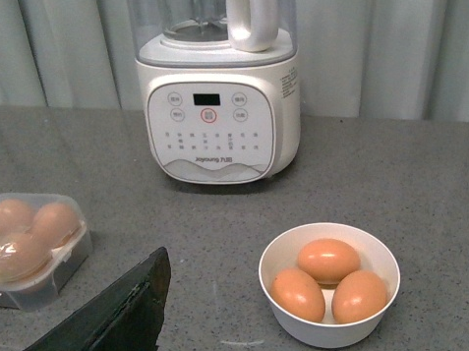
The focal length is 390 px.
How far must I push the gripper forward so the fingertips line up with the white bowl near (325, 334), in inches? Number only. 4.7
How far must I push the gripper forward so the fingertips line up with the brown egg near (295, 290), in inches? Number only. 6.0
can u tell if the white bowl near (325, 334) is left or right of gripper right
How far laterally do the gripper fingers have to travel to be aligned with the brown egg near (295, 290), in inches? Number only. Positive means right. -0.2
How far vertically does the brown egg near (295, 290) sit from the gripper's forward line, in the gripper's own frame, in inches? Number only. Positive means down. +6.9
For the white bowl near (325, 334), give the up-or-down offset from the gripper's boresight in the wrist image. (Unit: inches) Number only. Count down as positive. +7.4
